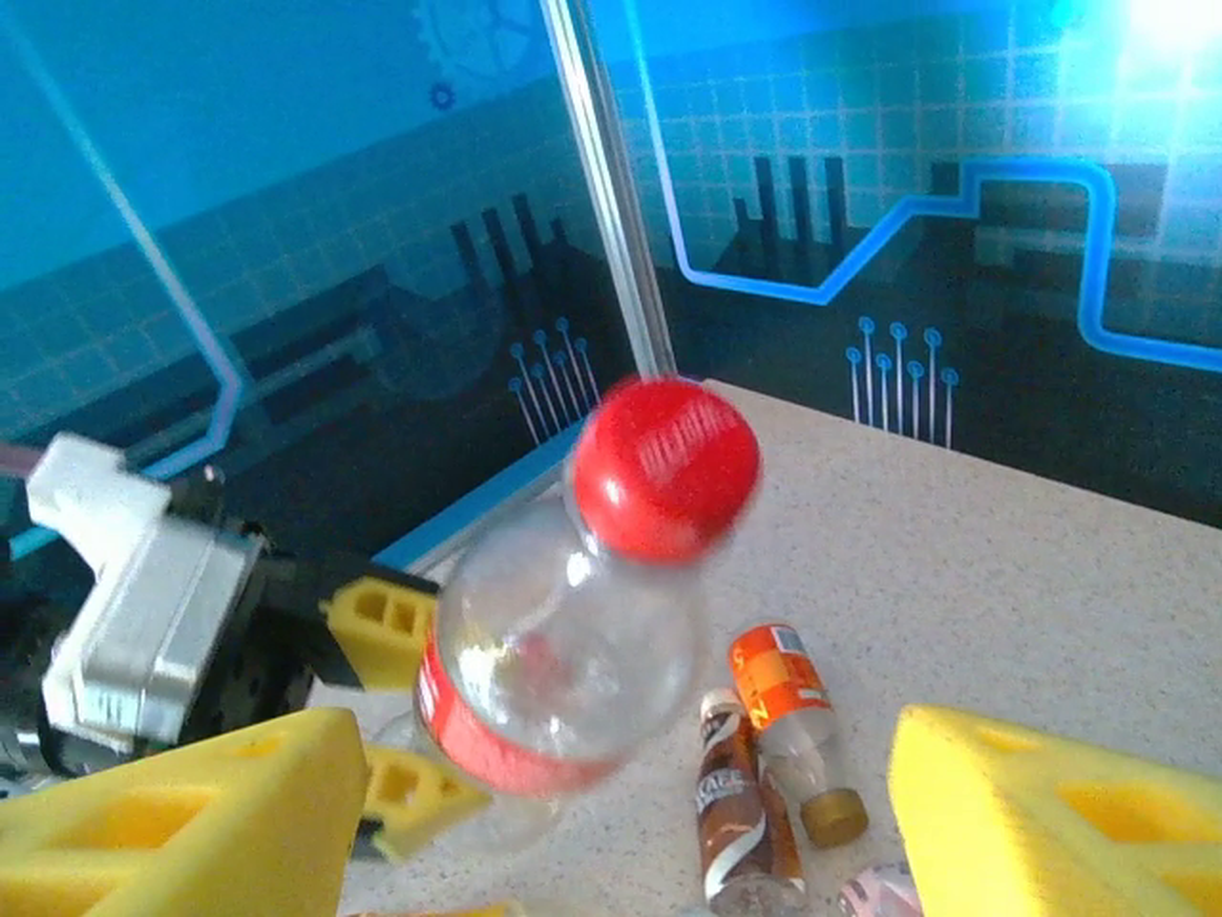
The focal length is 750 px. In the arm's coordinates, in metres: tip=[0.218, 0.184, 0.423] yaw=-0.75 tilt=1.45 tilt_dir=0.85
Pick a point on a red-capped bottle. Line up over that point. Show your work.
Red-capped bottle: pixel (566, 654)
Going straight down, the gripper lands: below the image
Offset right in the image: about -0.021 m
Offset up in the image: about 0.050 m
Image right, in the arm's axes = (cos(yaw), sin(yaw)) = (cos(-0.75), sin(-0.75)) = (0.732, -0.682)
Image up, in the arm's axes = (-sin(yaw), cos(yaw)) = (0.682, 0.732)
Move = offset right * image right + offset up * image up = -0.021 * (0.732, -0.682) + 0.050 * (0.682, 0.732) = (0.019, 0.051) m
Target = tip + move = (0.218, 0.184) + (0.019, 0.051) = (0.237, 0.235) m
Distance to move = sqrt(0.019^2 + 0.051^2) = 0.054 m
Already lined up (within 0.02 m)? 0.054 >= 0.02, so no
